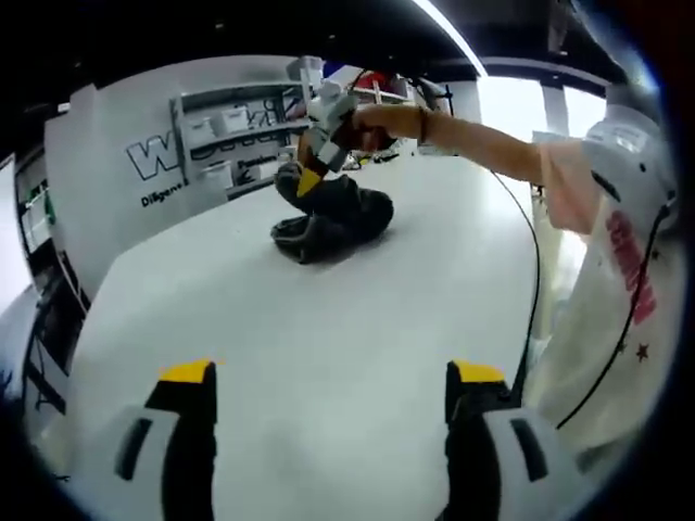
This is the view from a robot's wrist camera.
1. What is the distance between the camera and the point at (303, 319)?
23.5 centimetres
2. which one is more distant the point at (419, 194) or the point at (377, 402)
The point at (419, 194)
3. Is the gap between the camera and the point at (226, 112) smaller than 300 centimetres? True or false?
True
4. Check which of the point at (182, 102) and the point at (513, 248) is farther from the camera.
The point at (182, 102)
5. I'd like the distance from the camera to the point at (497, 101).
381.6 centimetres
